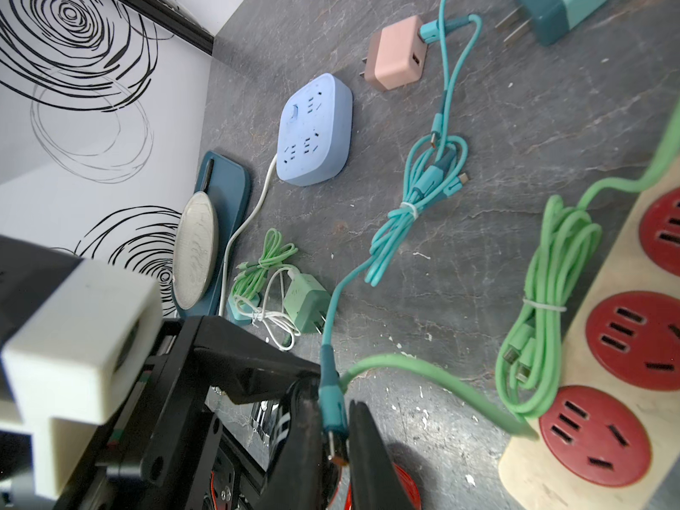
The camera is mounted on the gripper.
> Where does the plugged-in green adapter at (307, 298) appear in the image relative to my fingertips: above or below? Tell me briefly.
In the image, the plugged-in green adapter at (307, 298) is above the fingertips.
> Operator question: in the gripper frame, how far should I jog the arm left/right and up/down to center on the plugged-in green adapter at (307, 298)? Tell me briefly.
Move 2.8 cm left and 7.3 cm down.
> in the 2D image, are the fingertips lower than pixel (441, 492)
No.
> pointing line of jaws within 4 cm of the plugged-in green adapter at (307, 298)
No.
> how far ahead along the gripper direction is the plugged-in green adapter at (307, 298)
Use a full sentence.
Measured along the approach axis, the fingertips are short of the plugged-in green adapter at (307, 298) by 16.8 cm.
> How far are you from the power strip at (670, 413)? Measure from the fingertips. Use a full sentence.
The power strip at (670, 413) lies roughly 13.2 cm from the fingertips.
